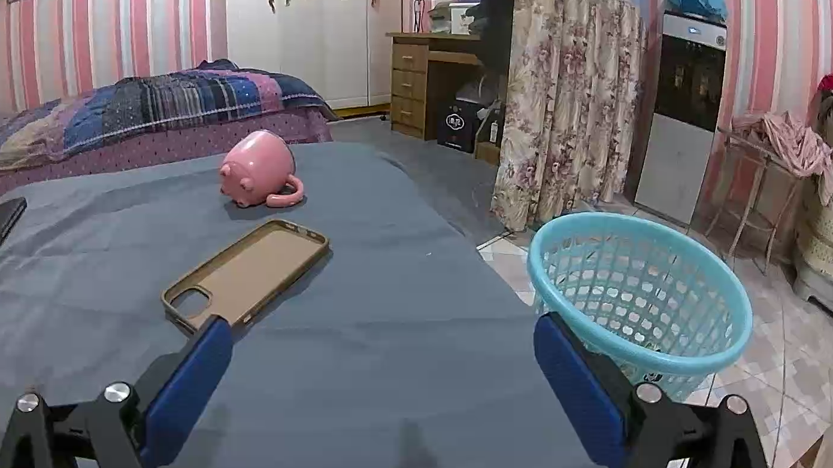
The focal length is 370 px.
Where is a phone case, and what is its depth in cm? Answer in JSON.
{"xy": [246, 274], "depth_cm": 28.9}
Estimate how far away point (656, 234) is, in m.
0.35
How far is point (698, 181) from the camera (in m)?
1.26
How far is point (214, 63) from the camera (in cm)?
247.5
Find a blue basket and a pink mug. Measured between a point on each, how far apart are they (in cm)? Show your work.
Blue basket: pixel (640, 293), depth ≈ 37.5 cm
Pink mug: pixel (259, 176), depth ≈ 39.2 cm
Difference across the image ≈ 48.5 cm
Depth difference = 39.2 − 37.5 = 1.7 cm
Straight-line distance = √(difference across the image² + depth difference²) = √(48.5² + 1.7²) = 48.5 cm
